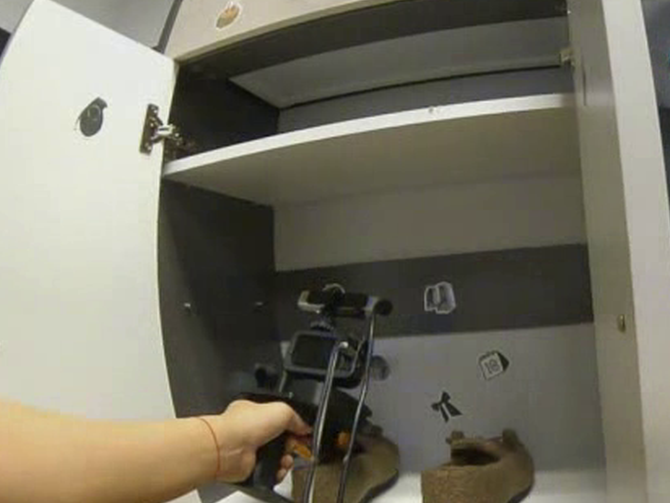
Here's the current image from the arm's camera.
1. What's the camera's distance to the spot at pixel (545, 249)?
672 millimeters.
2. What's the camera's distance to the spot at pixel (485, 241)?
713 millimeters.
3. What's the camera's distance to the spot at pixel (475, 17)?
522 millimeters.
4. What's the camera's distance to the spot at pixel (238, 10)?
580 millimeters.
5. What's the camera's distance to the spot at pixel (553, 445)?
630 millimeters.
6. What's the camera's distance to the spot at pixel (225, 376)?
692 millimeters.
